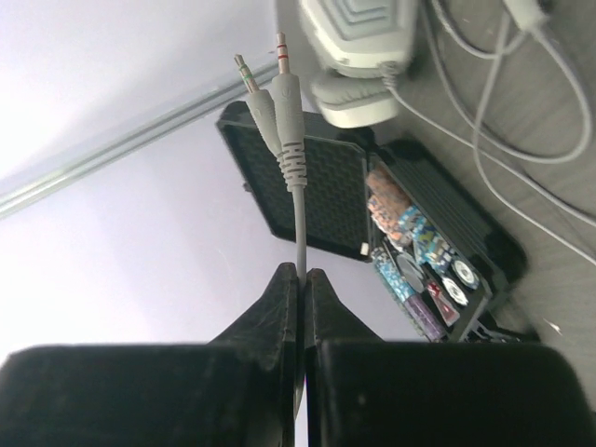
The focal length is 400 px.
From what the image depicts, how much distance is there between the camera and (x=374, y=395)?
0.103 ft

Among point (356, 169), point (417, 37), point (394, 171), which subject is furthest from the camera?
point (356, 169)

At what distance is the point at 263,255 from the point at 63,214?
1.371 ft

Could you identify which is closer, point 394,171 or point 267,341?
point 267,341

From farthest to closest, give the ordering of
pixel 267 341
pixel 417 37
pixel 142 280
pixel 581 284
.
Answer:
pixel 142 280 > pixel 417 37 > pixel 581 284 > pixel 267 341

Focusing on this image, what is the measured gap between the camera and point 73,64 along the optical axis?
2.075 ft

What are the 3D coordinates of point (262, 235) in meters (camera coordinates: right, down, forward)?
(-0.072, 0.024, 0.827)

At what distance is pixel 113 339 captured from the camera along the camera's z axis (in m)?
0.784

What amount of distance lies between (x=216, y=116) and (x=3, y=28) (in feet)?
1.337

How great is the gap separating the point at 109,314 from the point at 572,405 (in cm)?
87.2

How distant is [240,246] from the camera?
82.2cm

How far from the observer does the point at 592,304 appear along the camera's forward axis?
1.065ft

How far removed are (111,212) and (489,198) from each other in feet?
2.376

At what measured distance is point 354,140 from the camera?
47.7 centimetres

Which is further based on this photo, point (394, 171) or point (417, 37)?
point (394, 171)

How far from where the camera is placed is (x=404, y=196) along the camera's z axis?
0.443 metres

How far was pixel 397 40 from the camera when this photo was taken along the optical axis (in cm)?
29.8

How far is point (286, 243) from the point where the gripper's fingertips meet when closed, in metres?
0.675

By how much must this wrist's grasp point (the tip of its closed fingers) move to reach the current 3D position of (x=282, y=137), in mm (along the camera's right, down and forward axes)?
(-7, -48, -17)

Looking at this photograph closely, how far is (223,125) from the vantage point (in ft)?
1.786

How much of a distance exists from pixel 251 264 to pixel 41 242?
0.428m

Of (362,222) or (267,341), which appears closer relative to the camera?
(267,341)

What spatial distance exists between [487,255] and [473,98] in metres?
0.146

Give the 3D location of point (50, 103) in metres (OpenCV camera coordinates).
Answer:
(-0.411, -0.199, 0.681)

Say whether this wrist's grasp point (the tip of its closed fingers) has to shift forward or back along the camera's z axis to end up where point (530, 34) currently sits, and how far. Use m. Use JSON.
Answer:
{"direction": "forward", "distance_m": 0.103}

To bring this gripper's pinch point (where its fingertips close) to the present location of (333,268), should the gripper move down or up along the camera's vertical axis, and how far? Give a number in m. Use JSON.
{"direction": "down", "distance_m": 0.071}

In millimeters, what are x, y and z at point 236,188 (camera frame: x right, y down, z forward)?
(-128, -73, 847)
